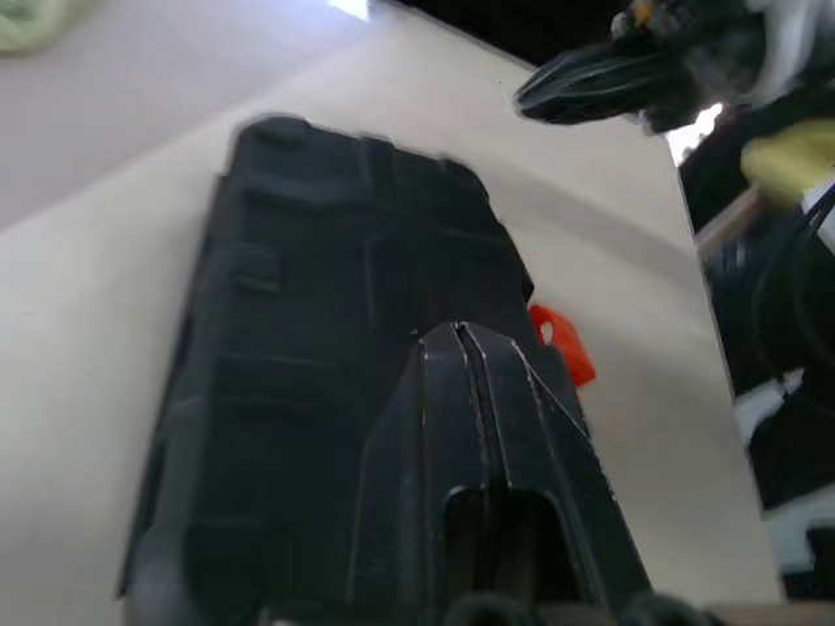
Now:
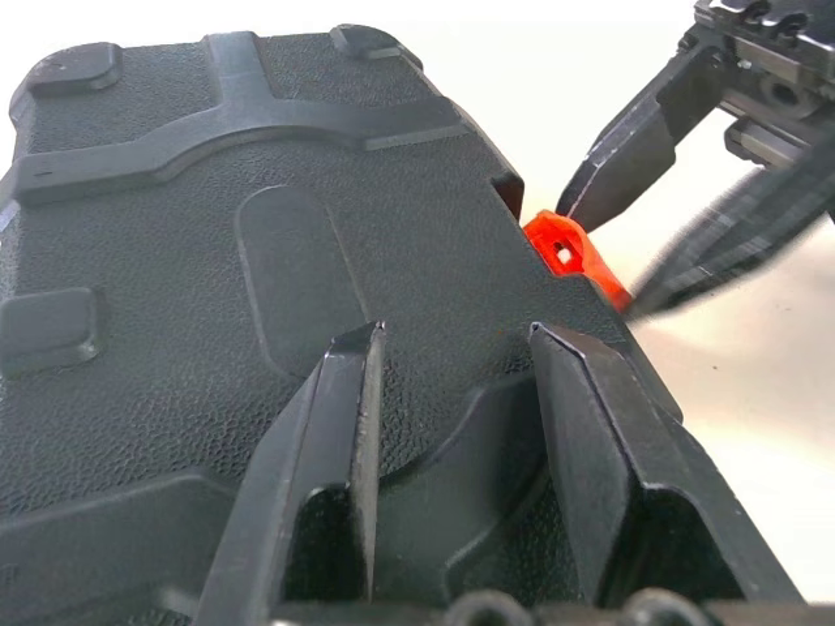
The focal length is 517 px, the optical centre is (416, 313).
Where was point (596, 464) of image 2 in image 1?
on the gripper
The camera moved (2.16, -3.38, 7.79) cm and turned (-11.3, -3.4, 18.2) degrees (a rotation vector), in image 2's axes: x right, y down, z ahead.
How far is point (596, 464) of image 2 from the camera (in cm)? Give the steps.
Match in image 1: it moves with the camera, so can't triangulate
Depth: about 6.4 cm
